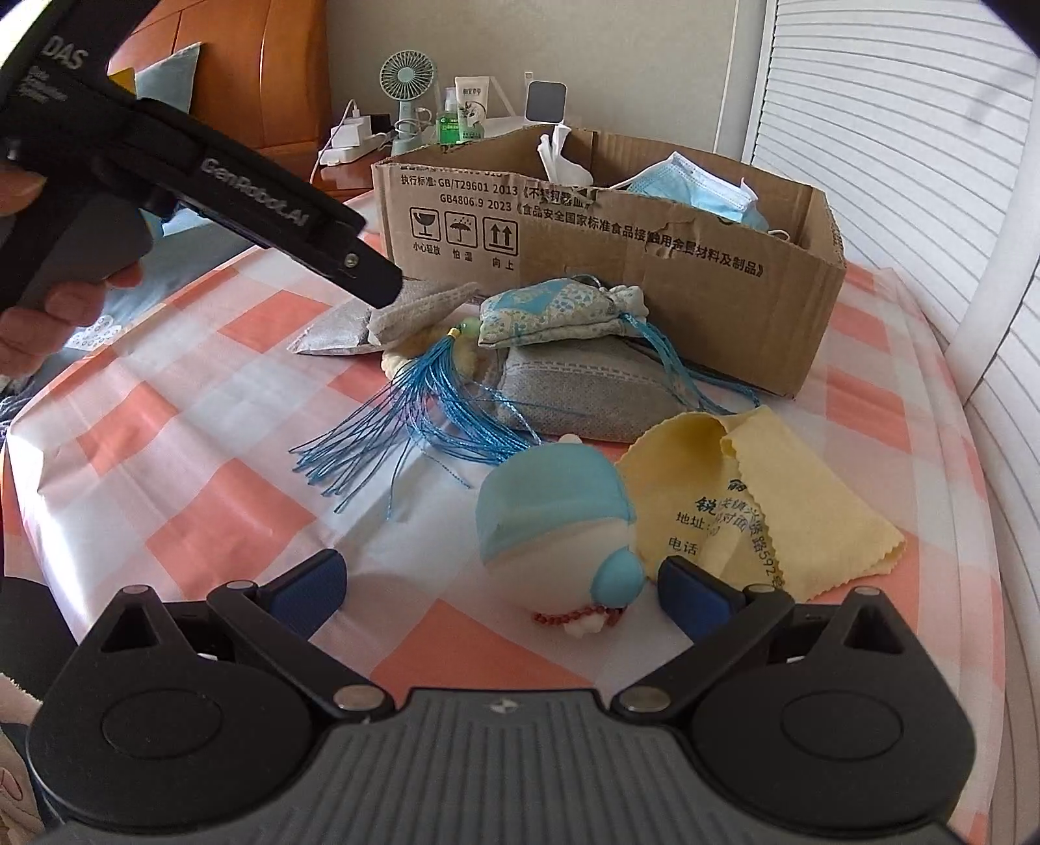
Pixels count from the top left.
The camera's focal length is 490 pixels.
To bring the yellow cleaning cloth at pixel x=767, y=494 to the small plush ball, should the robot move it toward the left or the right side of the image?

left

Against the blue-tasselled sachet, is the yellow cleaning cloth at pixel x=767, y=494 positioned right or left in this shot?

right

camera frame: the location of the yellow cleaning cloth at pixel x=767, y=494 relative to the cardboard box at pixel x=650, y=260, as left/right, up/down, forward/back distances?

2.1 cm to the right, 10.1 cm down, 5.9 cm back

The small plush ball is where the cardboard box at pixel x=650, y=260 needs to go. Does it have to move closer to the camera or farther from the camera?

closer

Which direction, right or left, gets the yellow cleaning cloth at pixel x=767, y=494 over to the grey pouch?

left

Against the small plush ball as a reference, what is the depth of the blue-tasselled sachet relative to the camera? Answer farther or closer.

farther

